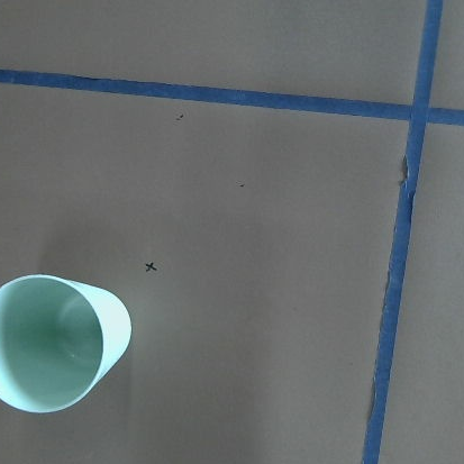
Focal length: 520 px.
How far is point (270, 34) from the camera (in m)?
0.35
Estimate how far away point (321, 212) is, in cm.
34.9
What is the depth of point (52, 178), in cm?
37.4
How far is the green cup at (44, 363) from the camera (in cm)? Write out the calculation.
Physical span ≈ 8.6 cm
Edges: (32, 411), (66, 279)
Apparent span = √((66 − 32)² + (411 − 279)²) = 136 px
Depth = focal length × physical span / apparent span = 520 × 8.6 / 136 = 32.9 cm
